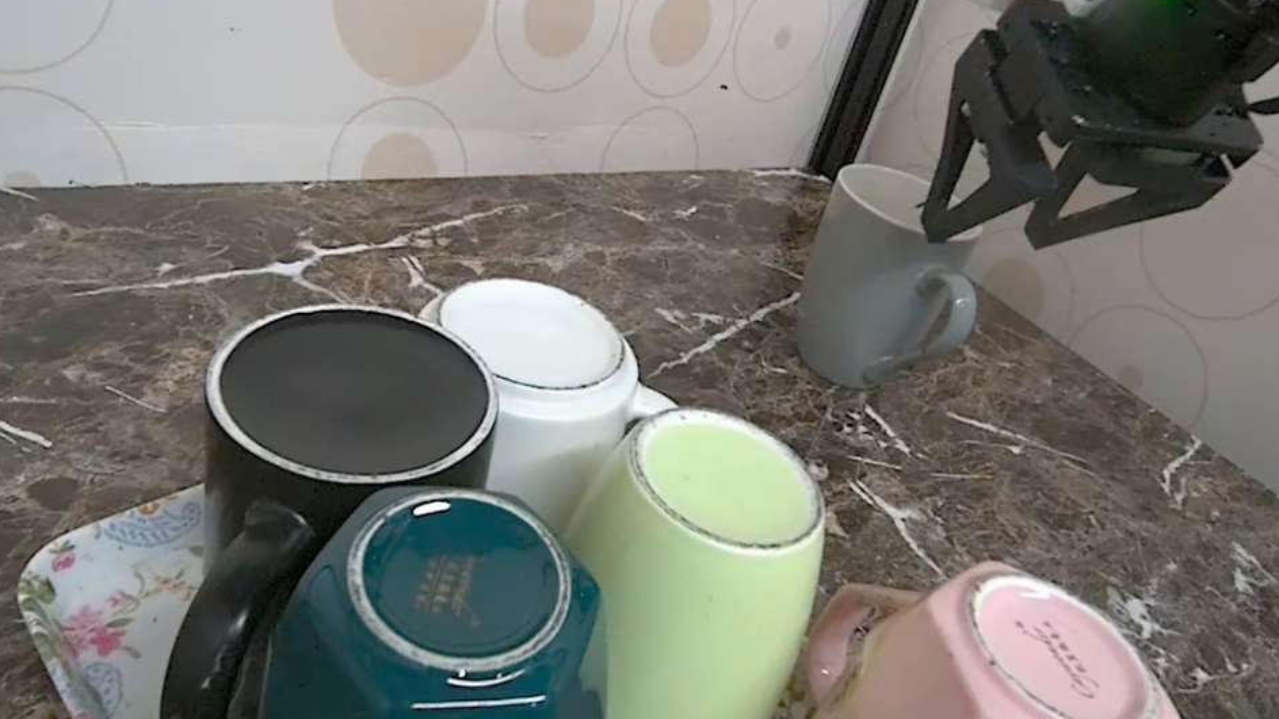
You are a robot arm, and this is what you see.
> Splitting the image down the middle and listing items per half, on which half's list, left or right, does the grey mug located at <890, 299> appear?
right
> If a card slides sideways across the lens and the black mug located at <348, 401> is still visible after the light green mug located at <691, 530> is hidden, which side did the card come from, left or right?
right
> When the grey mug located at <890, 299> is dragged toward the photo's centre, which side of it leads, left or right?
left
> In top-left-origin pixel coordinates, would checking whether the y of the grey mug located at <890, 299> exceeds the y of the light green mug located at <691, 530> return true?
no
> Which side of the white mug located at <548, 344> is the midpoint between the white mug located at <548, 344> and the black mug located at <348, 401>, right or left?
left
